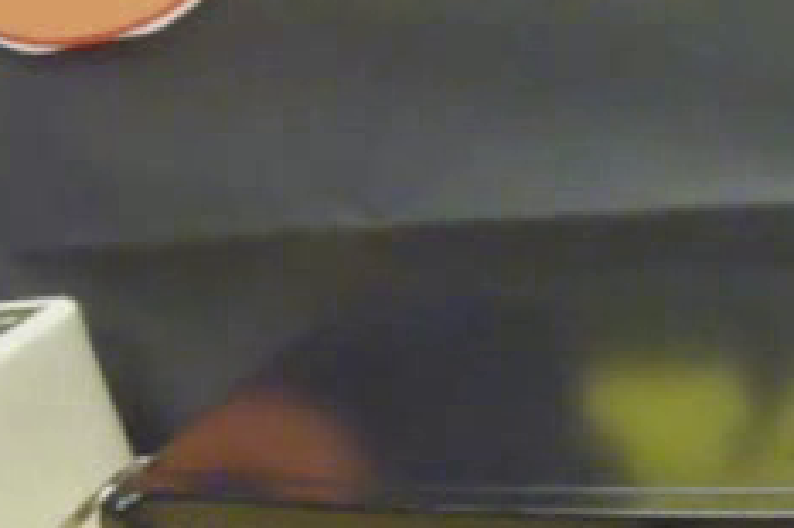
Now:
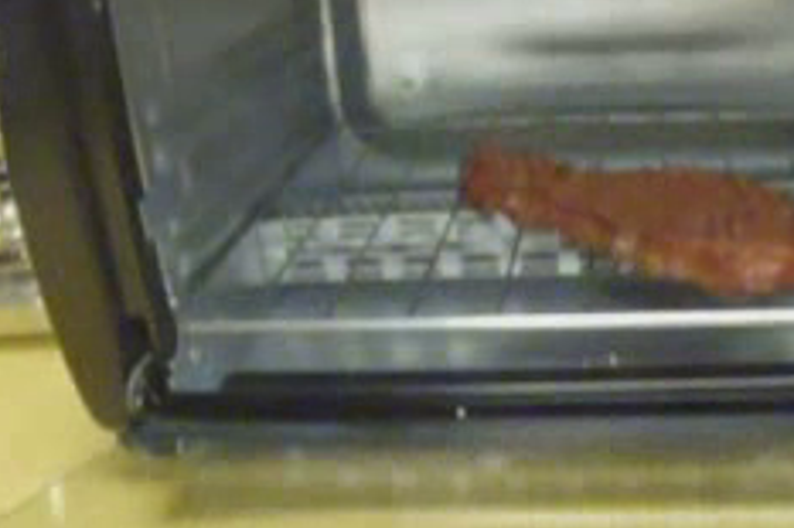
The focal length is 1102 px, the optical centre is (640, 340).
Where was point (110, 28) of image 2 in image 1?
out of view
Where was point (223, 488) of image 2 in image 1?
out of view
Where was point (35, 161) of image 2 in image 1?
out of view
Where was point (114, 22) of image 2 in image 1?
out of view
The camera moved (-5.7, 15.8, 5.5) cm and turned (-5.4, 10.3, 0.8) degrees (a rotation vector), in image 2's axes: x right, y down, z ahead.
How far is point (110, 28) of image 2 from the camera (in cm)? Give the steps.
In image 1: out of view, so can't triangulate
Depth ≈ 25.3 cm
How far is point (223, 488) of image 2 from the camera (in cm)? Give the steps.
In image 1: out of view, so can't triangulate
Depth ≈ 30.5 cm
